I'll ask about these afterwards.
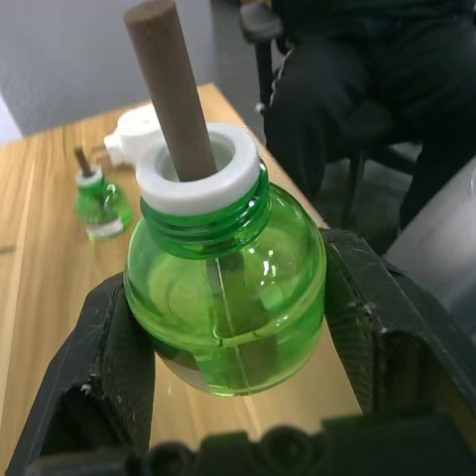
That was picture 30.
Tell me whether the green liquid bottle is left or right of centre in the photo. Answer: left
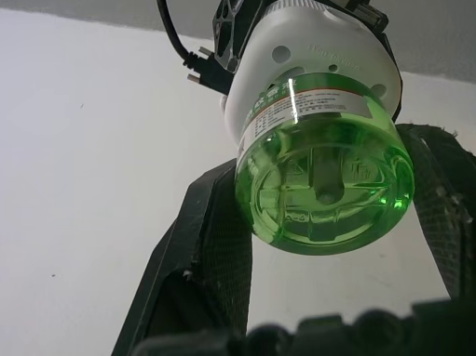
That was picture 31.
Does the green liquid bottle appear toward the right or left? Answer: right
